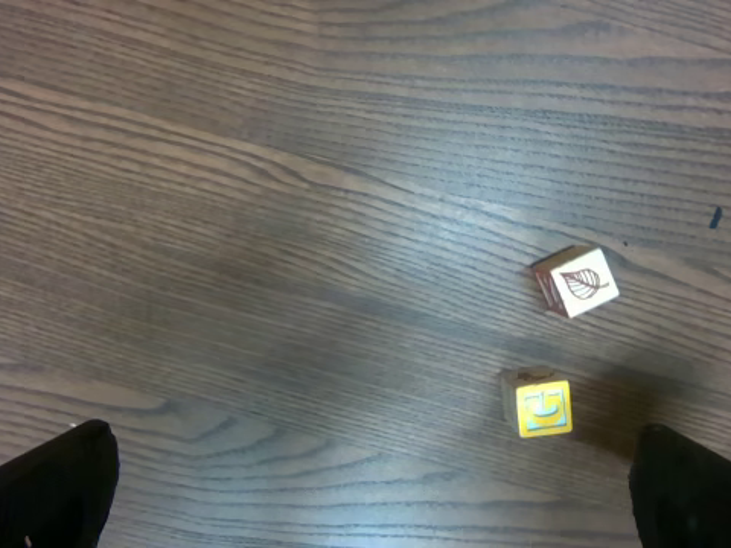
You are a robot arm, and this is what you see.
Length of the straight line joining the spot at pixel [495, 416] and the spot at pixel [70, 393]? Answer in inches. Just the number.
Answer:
10.2
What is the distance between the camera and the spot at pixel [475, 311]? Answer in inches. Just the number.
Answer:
11.8
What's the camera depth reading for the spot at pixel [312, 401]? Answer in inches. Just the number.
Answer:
11.9
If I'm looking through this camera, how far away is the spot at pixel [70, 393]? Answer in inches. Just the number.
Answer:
11.8
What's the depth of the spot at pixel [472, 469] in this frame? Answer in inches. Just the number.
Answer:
12.1
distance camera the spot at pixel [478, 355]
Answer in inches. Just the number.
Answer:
11.8
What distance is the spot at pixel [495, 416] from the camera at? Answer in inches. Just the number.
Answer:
12.0
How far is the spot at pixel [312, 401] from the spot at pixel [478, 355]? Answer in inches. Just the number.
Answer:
4.1
